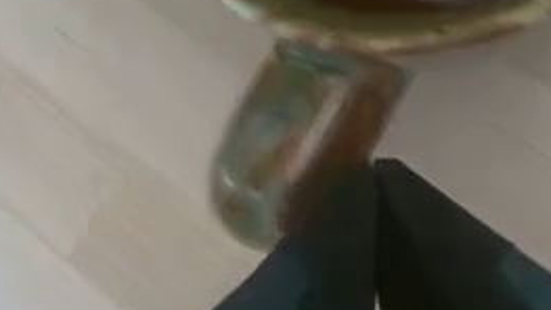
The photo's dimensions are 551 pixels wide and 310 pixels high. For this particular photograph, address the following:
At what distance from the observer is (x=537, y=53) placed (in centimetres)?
21.3

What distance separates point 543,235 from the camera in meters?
0.216

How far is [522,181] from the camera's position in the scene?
0.217 metres

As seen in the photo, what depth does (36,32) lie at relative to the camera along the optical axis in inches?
10.99

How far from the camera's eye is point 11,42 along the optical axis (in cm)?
28.3

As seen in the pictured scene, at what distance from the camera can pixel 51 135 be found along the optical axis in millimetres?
278

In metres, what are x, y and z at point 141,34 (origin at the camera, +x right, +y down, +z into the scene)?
(-0.052, -0.047, 0.262)

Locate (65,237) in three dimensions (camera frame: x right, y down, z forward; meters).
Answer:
(-0.082, 0.032, 0.277)

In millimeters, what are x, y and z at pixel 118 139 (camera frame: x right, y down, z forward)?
(-60, -7, 267)

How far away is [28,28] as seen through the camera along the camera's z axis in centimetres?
28.0

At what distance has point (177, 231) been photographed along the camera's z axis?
0.260 metres

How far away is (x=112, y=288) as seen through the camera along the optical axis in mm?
271
